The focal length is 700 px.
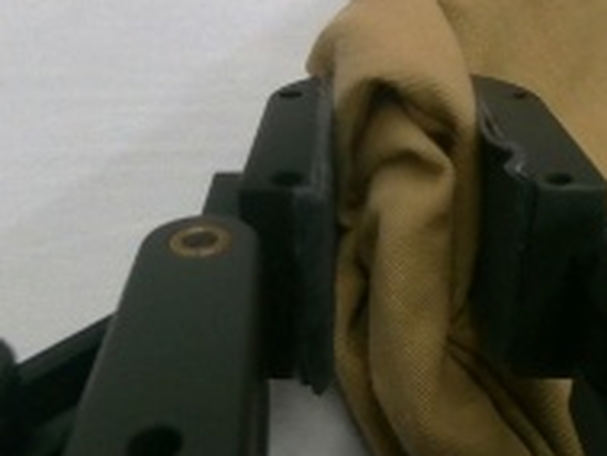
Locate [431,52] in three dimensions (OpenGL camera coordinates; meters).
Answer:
(0.016, 0.022, -0.087)

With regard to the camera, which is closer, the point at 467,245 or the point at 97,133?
the point at 467,245

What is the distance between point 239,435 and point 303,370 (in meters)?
0.030

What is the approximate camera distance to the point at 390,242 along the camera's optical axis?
0.082 meters

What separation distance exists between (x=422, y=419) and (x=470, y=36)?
5.5 cm

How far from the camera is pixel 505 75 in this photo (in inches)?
3.95

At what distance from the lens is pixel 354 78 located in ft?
0.281

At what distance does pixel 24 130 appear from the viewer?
0.351 ft

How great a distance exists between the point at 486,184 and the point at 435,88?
13 mm

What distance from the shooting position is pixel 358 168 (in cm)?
8.9

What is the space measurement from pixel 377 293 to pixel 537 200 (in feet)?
0.071

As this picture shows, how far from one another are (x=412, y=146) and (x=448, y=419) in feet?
0.105

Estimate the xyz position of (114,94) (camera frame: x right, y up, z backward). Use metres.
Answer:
(-0.030, 0.021, -0.111)

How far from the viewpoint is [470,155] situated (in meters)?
0.085

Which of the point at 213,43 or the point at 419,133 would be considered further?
the point at 213,43

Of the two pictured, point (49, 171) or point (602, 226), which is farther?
point (49, 171)

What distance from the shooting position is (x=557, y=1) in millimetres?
103

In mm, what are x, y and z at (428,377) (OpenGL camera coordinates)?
(14, -16, -77)

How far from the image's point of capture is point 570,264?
0.072m

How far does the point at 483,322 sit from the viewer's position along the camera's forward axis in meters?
0.081
